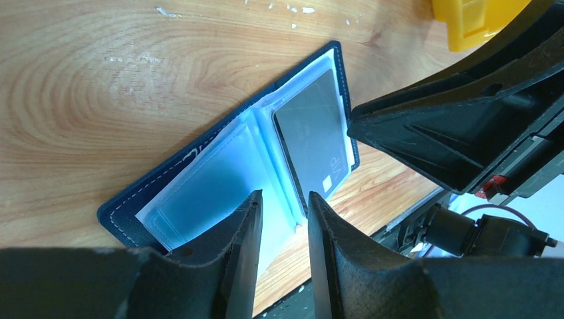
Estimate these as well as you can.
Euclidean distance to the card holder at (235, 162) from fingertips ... 3 centimeters.
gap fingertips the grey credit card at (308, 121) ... 5 centimeters.
